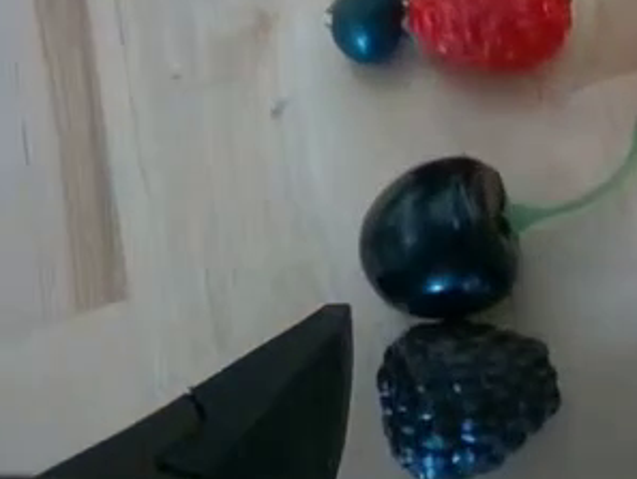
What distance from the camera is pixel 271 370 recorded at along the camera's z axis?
0.085 metres

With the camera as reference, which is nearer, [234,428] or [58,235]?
[234,428]

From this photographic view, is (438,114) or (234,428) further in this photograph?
(438,114)

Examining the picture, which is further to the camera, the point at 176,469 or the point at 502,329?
the point at 502,329

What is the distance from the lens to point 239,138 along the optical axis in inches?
5.26

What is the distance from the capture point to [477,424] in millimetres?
94

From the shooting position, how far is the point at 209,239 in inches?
5.15

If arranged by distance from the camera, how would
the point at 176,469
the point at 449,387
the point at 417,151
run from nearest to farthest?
the point at 176,469 → the point at 449,387 → the point at 417,151

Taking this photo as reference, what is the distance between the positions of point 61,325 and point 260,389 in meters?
0.069

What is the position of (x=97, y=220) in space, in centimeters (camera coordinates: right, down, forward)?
(-4.0, -0.4, 13.9)

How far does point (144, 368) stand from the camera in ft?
0.424

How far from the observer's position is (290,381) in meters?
0.081

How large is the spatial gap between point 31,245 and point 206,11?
5.6 centimetres

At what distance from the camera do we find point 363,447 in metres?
0.114

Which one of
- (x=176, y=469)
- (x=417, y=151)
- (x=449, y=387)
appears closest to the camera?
(x=176, y=469)

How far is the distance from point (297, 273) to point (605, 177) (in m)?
0.056

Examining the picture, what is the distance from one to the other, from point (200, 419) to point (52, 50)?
0.105 meters

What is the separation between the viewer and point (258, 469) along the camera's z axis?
0.235ft

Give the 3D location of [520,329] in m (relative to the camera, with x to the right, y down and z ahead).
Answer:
(0.033, 0.015, 0.110)

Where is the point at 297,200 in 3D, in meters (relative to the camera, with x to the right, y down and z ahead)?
(-0.003, -0.007, 0.127)

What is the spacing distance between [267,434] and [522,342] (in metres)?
0.043

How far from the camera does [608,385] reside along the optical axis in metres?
0.104

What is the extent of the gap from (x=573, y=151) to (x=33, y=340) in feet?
0.336
